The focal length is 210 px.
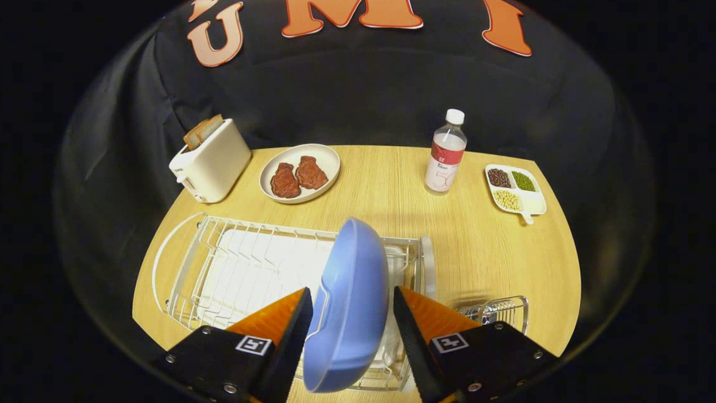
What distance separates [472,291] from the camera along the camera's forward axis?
0.254 meters

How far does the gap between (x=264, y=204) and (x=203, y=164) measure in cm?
17.7

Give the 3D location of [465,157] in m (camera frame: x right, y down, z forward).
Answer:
(0.269, -0.126, 0.457)

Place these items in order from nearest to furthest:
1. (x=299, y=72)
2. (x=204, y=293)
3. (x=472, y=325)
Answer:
(x=472, y=325) < (x=204, y=293) < (x=299, y=72)

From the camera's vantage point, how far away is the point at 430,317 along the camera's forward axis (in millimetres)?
91

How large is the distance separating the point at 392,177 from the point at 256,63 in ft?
1.693

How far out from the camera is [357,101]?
47.0 cm

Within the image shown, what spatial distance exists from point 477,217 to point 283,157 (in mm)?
461

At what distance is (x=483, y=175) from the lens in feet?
1.346

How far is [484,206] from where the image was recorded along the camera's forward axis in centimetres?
35.3

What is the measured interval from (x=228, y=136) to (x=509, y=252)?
662 millimetres

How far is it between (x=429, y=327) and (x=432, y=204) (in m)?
0.316

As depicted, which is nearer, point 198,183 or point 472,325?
point 472,325

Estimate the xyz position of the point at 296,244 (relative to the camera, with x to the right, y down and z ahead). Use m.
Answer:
(-0.102, 0.081, 0.326)

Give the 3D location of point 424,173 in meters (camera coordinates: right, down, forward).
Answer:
(0.144, -0.070, 0.430)

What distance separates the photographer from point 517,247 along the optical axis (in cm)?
28.4

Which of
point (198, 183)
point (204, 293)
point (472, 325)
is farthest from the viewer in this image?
point (198, 183)

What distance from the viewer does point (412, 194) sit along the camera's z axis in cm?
39.3

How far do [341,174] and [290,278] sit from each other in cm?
26.7

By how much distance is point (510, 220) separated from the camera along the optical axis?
0.322 m

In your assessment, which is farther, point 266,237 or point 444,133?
point 266,237

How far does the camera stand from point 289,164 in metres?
0.474
